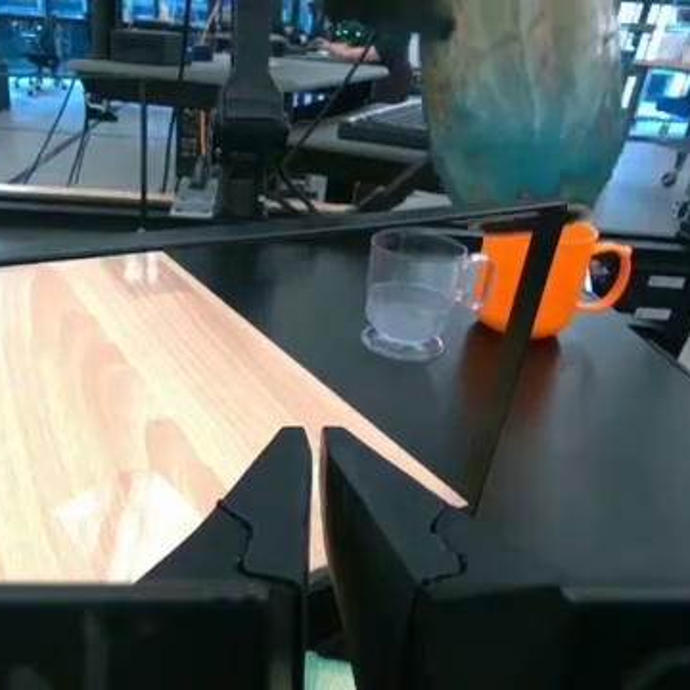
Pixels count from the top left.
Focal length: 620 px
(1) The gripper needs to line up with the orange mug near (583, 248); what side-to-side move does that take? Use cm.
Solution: 24.0 cm right
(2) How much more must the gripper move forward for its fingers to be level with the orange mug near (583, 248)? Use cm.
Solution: 37.8 cm
